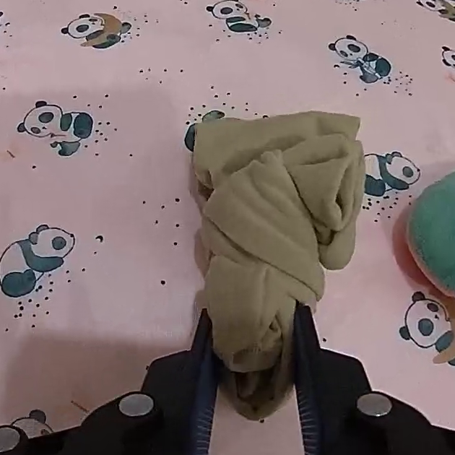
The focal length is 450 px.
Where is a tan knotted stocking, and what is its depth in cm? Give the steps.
Position in the image: (282, 227)
Edges: (204, 269), (348, 262)
Apparent span = sqrt((348 - 204)**2 + (269 - 262)**2) = 144 px
Physical span ~ 4.5 cm
Depth = focal length * physical span / apparent span = 450 * 4.5 / 144 = 14.1 cm
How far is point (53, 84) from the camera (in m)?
0.193
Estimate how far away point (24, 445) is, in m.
0.065
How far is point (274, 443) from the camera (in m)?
0.131
